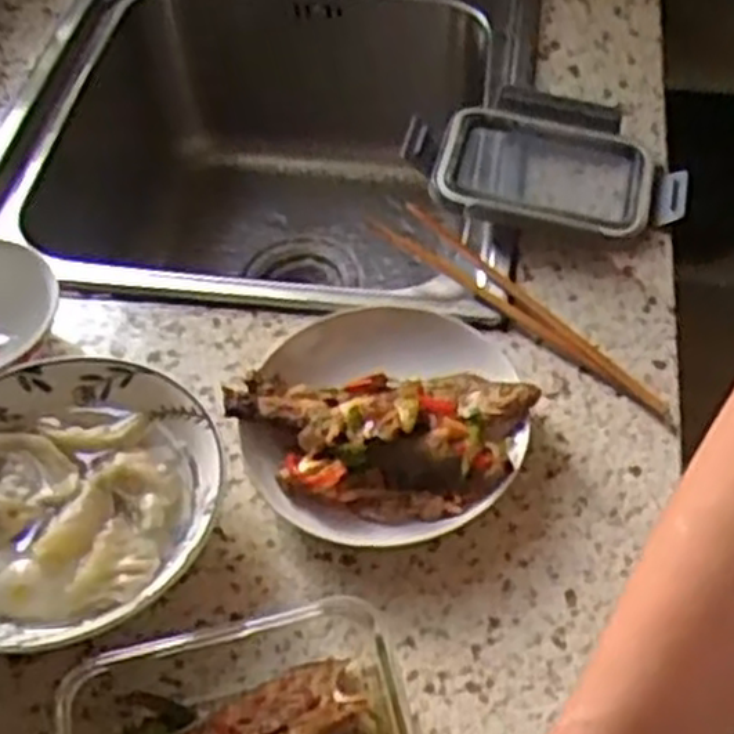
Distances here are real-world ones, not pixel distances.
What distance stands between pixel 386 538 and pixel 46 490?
185mm

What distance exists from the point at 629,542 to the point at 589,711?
253 mm

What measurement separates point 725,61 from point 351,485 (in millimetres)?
1030

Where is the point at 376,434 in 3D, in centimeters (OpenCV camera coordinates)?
(0.6, 3.8, 56.8)

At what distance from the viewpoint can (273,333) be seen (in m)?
0.669

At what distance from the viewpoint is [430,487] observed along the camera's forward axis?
574 mm

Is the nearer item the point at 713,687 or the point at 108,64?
the point at 713,687

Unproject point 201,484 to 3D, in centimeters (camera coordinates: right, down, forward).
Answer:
(-8.8, 6.3, 55.8)

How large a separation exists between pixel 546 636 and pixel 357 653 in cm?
10.0

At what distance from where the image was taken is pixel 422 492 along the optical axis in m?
0.573

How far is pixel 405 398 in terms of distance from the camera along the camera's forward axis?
58.5 cm

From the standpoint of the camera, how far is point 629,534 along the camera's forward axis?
572 mm

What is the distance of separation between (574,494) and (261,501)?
0.181 meters

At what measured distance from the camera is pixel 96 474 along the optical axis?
56.9cm

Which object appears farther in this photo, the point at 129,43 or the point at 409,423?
the point at 129,43

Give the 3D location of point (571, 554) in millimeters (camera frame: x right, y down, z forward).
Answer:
(115, 106, 568)

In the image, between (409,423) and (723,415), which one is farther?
(409,423)

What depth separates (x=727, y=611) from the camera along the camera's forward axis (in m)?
0.327

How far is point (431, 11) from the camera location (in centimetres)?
92.3

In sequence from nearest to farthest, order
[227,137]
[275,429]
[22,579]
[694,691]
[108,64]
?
[694,691] < [22,579] < [275,429] < [108,64] < [227,137]

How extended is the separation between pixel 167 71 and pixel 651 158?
0.471 m

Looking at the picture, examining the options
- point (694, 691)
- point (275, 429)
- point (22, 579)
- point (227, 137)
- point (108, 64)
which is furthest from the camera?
point (227, 137)

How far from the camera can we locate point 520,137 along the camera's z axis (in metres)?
0.760
